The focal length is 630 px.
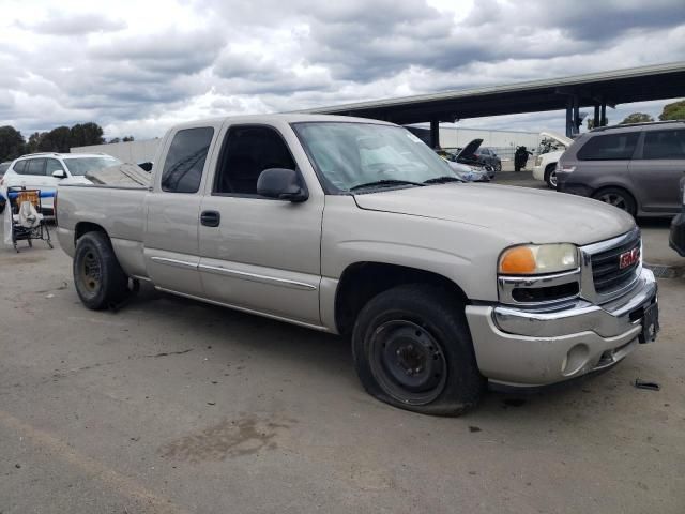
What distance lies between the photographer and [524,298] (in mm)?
3252

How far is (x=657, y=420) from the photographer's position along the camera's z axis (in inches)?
142

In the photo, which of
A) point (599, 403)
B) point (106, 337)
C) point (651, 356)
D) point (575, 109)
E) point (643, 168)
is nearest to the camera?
point (599, 403)

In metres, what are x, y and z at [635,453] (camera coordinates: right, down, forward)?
(1.52, 1.02, 3.25)

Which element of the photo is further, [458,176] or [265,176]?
[458,176]

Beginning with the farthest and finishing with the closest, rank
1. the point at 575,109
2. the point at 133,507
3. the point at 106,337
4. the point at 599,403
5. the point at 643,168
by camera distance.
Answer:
1. the point at 575,109
2. the point at 643,168
3. the point at 106,337
4. the point at 599,403
5. the point at 133,507

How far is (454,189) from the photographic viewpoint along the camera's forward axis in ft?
13.9

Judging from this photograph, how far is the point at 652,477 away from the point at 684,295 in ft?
12.9

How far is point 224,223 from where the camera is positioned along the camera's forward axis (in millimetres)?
4629

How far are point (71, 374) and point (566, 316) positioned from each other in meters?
3.49

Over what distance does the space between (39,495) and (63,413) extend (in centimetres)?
96

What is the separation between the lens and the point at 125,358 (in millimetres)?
4941

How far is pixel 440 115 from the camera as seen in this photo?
3794cm

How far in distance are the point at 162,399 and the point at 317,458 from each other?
1325mm

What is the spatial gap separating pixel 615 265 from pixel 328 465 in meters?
1.99

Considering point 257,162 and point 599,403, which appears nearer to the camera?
point 599,403

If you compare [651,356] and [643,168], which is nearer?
[651,356]

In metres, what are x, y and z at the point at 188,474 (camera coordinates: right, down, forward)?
(-0.77, 1.09, 3.13)

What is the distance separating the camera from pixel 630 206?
10.4 meters

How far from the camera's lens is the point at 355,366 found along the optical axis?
403 centimetres

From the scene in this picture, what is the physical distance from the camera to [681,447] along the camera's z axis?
3293mm

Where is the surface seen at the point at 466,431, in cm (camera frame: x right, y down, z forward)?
(70, 99, 354)

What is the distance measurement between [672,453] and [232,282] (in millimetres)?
3005
